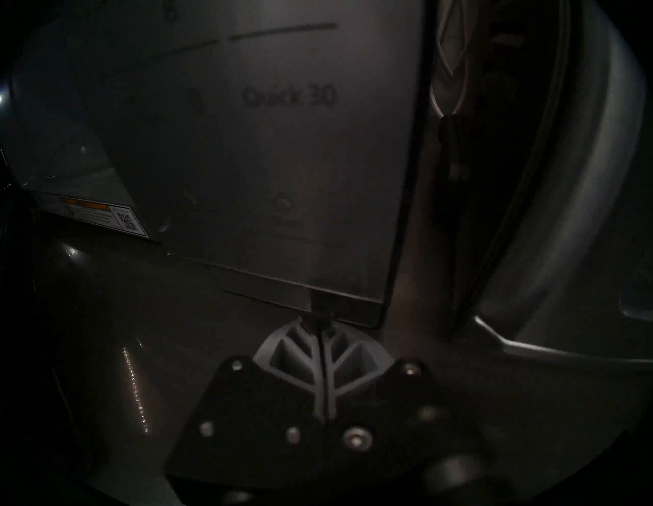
**Depth reading at the surface at (91, 171), in inches?**
7.0 inches

**Which one is farther, camera-wise: the surface at (464, 330) or the surface at (197, 351)?**
The surface at (197, 351)

**What's the z-distance of the surface at (229, 254) from the camera, in inches?**
3.1 inches

